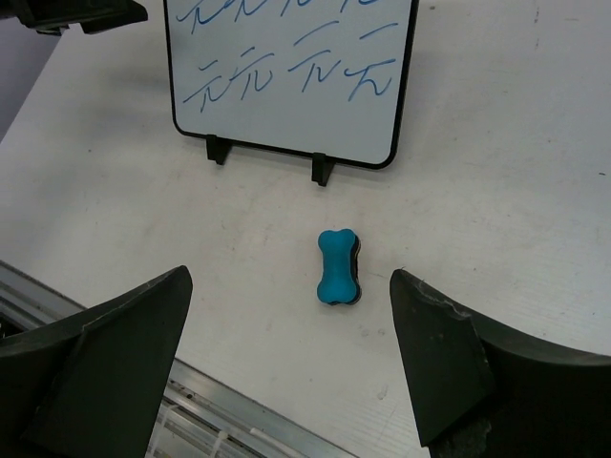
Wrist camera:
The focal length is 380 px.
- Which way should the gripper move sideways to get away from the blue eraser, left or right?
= left
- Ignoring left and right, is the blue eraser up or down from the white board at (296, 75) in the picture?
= down
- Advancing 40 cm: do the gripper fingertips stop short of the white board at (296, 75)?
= No.
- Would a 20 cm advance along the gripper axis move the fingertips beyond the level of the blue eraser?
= Yes.
